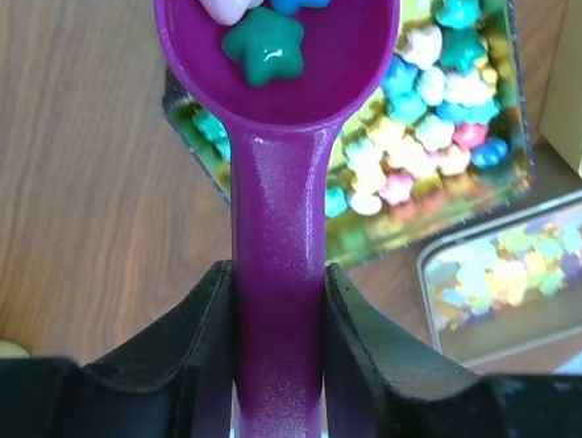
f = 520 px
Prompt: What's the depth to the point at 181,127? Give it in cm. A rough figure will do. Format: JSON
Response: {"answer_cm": 26}

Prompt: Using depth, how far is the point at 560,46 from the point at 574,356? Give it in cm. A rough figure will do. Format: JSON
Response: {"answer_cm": 48}

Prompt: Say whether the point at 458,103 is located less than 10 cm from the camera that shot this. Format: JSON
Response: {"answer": false}

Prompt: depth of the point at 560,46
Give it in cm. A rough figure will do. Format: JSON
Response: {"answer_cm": 31}

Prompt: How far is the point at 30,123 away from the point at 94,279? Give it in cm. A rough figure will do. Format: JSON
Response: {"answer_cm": 14}

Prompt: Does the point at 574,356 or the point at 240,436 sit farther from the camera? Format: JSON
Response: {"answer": "point at 574,356"}

